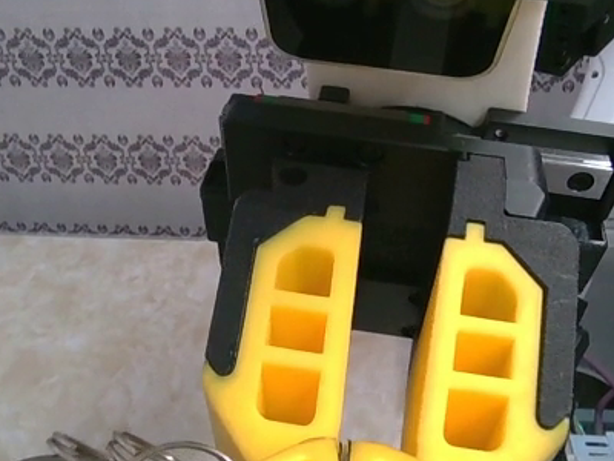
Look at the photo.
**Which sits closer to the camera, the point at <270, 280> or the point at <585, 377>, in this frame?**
The point at <270, 280>.

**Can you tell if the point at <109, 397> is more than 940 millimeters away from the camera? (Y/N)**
N.

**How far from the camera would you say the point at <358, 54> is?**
121 millimeters.

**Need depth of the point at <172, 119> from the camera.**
759 millimeters.

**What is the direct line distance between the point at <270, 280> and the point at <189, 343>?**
515 millimeters.

